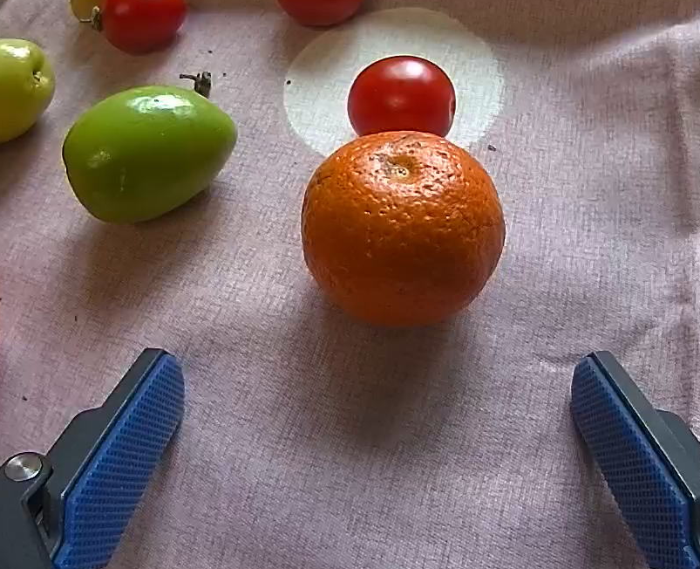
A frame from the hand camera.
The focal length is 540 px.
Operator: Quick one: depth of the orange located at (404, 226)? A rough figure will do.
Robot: 0.10 m
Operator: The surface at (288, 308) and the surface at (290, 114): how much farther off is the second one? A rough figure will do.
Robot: 0.03 m
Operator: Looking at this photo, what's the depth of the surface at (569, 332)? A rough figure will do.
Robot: 0.12 m
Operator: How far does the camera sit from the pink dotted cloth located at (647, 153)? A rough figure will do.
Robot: 0.13 m
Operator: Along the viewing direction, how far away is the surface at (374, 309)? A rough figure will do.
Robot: 0.11 m
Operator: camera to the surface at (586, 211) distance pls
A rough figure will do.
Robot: 0.13 m
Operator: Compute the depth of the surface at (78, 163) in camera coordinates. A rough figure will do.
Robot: 0.12 m
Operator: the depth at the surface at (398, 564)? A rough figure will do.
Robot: 0.10 m
